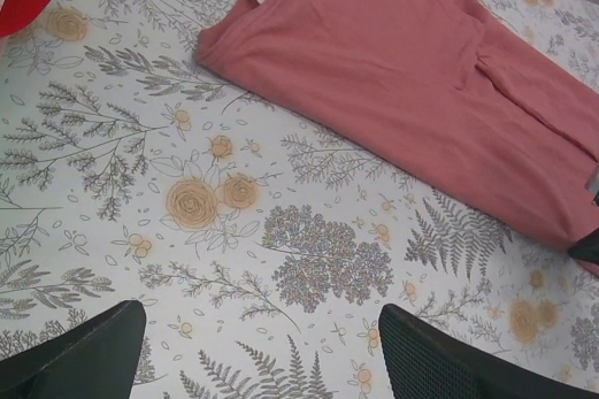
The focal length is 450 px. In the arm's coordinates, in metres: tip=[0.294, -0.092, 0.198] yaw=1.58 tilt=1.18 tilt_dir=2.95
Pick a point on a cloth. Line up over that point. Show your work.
Cloth: at (400, 63)
Spot straight below the gripper: (146, 346)
Error right in the image ≈ 0.232 m
Error up in the image ≈ 0.288 m
Image right, in the arm's axes = (cos(yaw), sin(yaw)) = (cos(1.58), sin(1.58)) = (-0.009, 1.000)
Image up, in the arm's axes = (-sin(yaw), cos(yaw)) = (-1.000, -0.009)
Move = error right × image right + error up × image up = 0.232 × (-0.009, 1.000) + 0.288 × (-1.000, -0.009) = (-0.290, 0.229) m
Goal = tip + move = (0.294, -0.092) + (-0.290, 0.229) = (0.004, 0.137) m
Distance to move = √((-0.290)² + 0.229²) = 0.370 m
Lined up before the move (within 0.02 m)? 0.370 ≥ 0.02, so no
